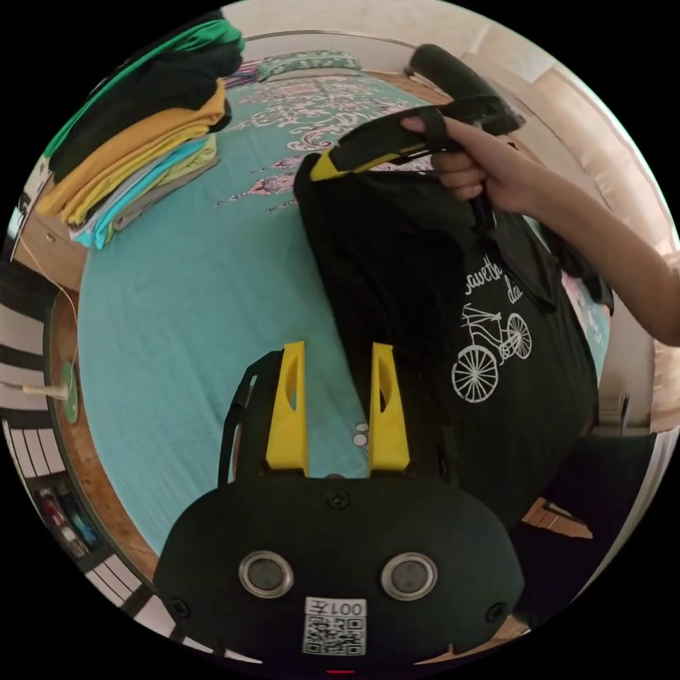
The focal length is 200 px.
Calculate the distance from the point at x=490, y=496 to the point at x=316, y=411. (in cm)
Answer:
Approximately 25.5 cm
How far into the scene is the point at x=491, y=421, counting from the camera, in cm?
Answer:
Approximately 19.2 cm
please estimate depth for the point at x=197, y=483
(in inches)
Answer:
Approximately 6.0 in
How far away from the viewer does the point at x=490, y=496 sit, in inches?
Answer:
Approximately 6.8 in
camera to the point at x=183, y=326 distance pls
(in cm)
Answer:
Approximately 17.9 cm
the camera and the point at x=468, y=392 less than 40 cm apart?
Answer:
Yes
